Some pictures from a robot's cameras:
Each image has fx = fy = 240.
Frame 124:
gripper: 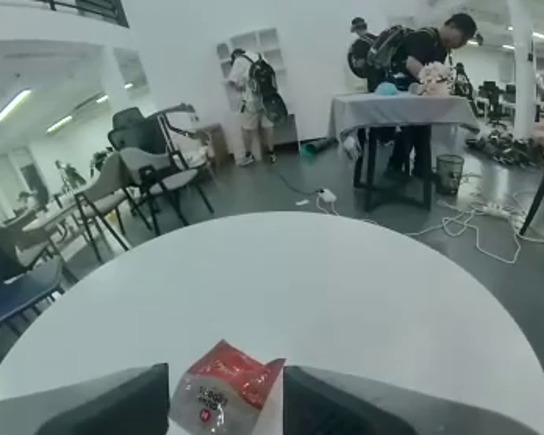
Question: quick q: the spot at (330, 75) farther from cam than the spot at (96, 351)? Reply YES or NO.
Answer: YES.

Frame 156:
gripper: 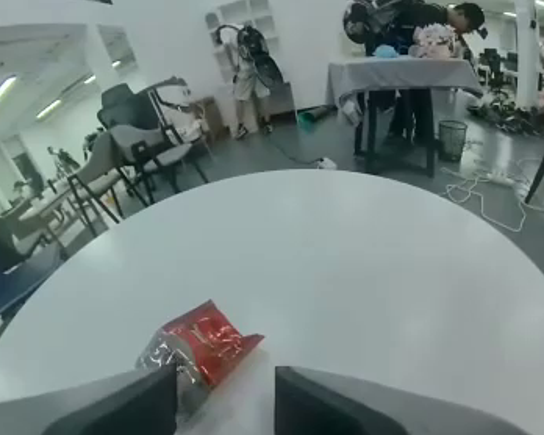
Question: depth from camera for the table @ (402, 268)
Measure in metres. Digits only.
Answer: 0.18

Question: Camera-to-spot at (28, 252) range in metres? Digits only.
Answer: 0.95

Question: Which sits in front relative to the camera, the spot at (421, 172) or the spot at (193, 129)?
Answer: spot at (421, 172)

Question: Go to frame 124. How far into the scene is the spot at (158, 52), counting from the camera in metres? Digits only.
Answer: 3.41

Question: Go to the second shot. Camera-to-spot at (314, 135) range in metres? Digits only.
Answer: 2.82

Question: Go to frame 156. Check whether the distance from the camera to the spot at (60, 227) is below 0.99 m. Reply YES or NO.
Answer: NO.

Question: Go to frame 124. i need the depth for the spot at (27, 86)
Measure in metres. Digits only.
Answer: 2.44

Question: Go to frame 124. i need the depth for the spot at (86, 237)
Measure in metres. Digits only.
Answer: 2.31

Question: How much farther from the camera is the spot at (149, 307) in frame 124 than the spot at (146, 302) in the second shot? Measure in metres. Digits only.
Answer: 0.04

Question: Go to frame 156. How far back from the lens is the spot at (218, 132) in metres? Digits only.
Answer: 3.91

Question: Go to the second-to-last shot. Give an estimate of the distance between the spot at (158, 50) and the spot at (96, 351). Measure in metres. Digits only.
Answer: 4.75

